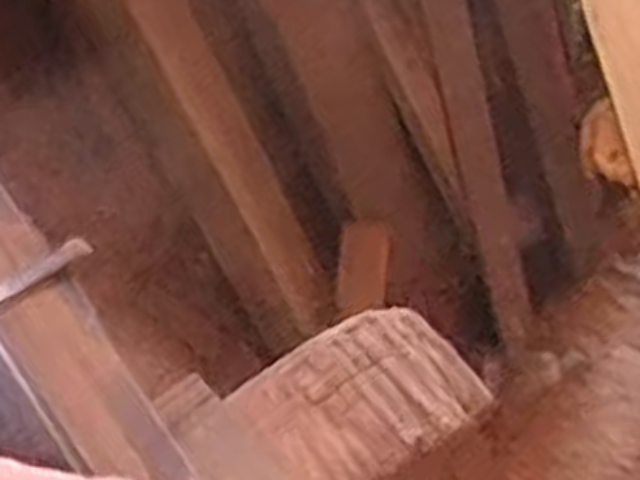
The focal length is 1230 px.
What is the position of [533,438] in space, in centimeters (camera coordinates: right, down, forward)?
(26.1, 24.3, 149.1)

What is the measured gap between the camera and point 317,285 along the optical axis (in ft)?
4.52

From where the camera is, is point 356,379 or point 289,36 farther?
point 289,36

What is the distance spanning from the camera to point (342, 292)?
4.571 ft

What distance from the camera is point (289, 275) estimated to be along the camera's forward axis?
53.68 inches

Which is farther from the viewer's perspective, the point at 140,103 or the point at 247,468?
the point at 140,103

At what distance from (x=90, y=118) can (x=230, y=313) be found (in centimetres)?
26.7

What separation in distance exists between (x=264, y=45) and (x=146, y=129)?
0.16 meters

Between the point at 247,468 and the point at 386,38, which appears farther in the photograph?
the point at 386,38

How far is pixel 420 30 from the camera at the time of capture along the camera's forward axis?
136.0 centimetres

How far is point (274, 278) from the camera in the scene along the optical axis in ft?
4.48

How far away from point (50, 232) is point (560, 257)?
63.2 centimetres

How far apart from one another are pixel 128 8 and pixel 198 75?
0.11 meters

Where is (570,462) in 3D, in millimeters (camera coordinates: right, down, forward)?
(306, 271, 1484)

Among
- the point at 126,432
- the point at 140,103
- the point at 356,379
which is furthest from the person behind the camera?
the point at 140,103

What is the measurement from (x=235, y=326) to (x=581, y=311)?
46.3 centimetres

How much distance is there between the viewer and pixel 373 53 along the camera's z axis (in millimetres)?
1409

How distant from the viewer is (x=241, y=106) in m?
1.38

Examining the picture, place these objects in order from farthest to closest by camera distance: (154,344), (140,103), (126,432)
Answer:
(154,344) → (140,103) → (126,432)

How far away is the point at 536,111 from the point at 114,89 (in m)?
0.52

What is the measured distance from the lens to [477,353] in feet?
4.95

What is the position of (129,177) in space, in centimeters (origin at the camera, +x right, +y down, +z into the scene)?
(-21.0, -6.9, 137.5)

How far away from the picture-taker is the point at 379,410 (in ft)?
2.54
